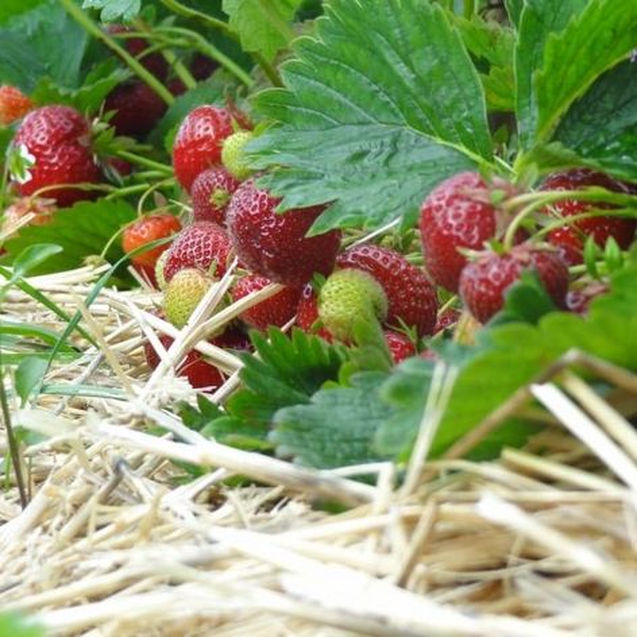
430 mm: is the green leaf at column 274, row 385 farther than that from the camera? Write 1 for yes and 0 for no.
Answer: 1
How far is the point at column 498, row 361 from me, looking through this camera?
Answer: Approx. 584 mm
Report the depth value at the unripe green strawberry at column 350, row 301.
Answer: Approx. 729 mm
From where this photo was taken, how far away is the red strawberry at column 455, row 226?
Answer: Approx. 648 mm
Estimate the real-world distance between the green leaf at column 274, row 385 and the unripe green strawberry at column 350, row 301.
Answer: Approx. 50 mm
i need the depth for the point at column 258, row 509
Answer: Approx. 671 mm
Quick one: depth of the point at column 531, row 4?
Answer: Approx. 728 mm
